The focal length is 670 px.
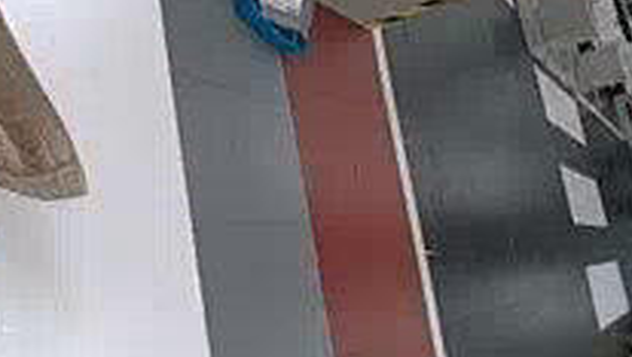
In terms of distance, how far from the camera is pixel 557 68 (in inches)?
284.51

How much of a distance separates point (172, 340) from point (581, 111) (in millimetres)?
8754

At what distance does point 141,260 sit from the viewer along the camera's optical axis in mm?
349

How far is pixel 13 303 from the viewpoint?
0.902 feet

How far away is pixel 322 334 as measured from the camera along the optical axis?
2.048m

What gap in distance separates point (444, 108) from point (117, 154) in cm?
348.7

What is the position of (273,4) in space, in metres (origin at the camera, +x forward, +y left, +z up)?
(2.091, 0.141, 0.546)

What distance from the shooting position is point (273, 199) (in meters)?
1.985

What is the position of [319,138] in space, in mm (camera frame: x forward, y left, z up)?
(2355, -1, 138)

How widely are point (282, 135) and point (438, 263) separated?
1.264m

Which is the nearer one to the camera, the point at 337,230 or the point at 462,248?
the point at 337,230

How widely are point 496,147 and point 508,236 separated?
1.984 ft

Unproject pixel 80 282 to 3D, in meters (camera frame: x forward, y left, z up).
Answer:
(0.310, 0.115, -0.051)

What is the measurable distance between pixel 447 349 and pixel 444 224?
0.616 m

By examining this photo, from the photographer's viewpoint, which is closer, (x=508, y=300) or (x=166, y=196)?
(x=166, y=196)

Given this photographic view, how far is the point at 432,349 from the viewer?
9.099ft

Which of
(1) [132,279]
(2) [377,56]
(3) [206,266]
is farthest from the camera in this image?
(2) [377,56]

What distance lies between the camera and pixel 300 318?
196.1cm

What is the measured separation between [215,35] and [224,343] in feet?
2.910

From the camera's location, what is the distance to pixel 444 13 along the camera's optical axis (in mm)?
4214

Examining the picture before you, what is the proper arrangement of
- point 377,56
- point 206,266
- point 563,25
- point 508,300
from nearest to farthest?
point 206,266 < point 377,56 < point 508,300 < point 563,25

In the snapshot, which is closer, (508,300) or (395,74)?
(395,74)

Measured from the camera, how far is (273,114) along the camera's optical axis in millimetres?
2106
